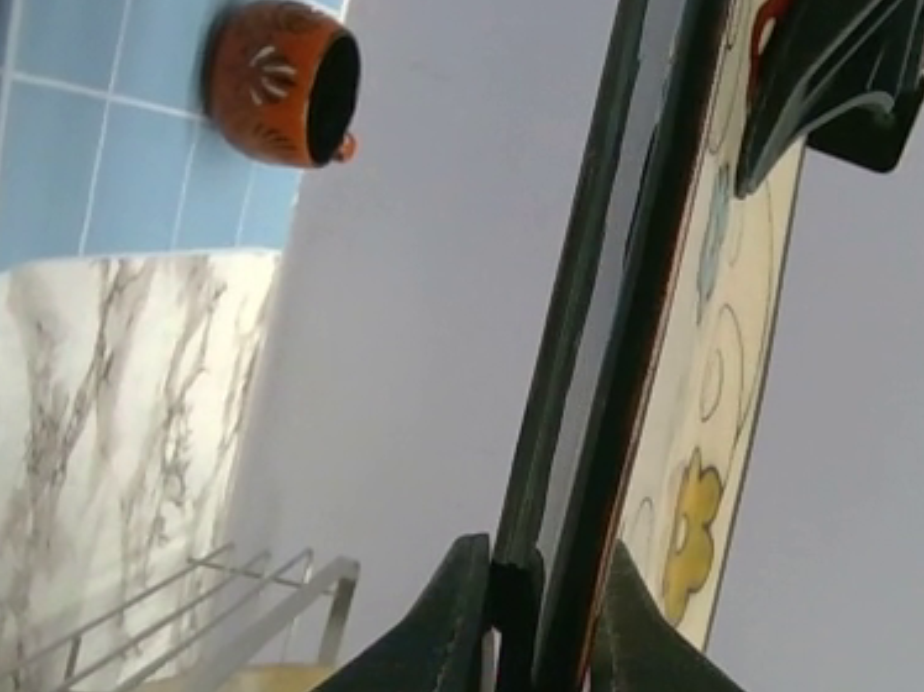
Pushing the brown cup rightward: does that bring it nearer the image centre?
Yes
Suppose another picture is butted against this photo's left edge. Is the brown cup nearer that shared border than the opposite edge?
Yes
